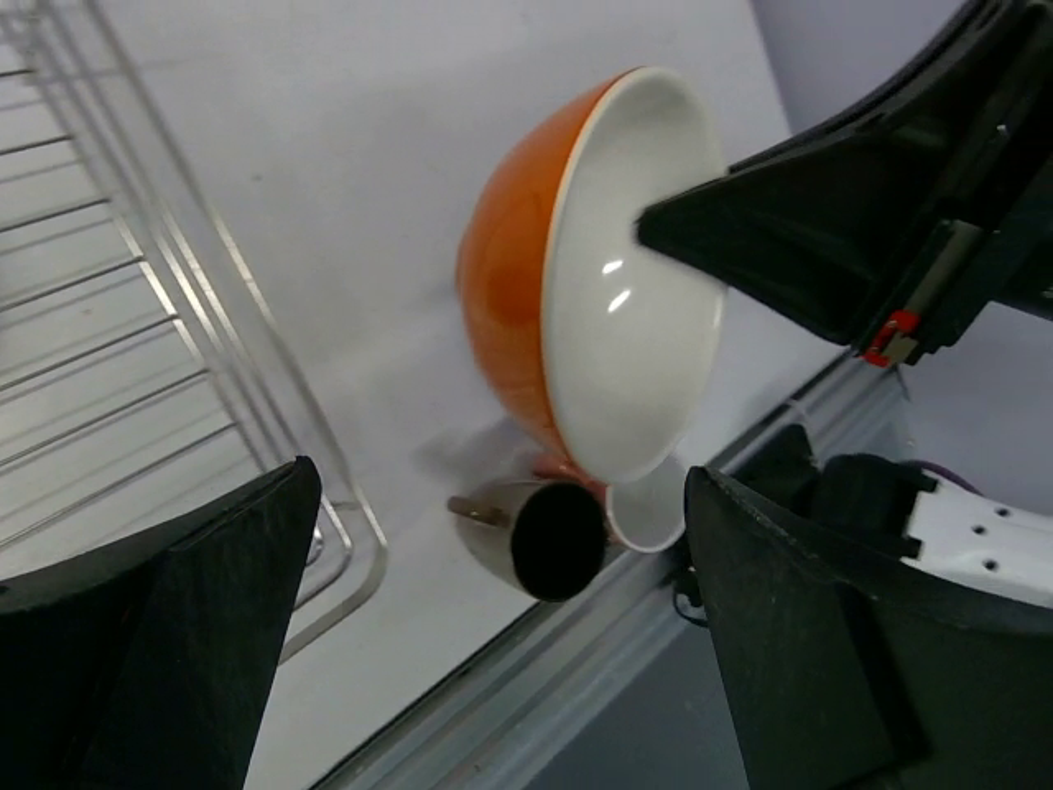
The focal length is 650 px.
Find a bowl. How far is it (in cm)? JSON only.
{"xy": [594, 333], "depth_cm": 22.8}
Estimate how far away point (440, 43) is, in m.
0.421
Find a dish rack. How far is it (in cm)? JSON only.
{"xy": [155, 390], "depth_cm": 32.7}
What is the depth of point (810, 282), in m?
0.211
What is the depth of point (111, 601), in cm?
7.6
